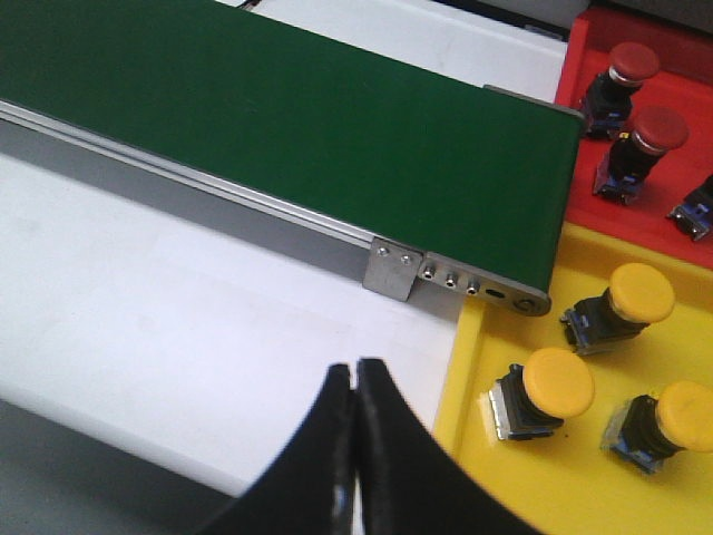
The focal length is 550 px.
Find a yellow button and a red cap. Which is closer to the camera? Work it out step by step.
Yellow button: at (558, 379), depth ≈ 29.4 cm
Red cap: at (635, 61), depth ≈ 42.1 cm
Comparison: 29.4 < 42.1
Closer: yellow button
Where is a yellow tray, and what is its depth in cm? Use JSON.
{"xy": [568, 485], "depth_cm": 34.0}
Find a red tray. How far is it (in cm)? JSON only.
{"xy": [682, 88], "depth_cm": 52.2}
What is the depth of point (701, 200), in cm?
41.1
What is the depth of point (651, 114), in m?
0.394
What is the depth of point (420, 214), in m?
0.347
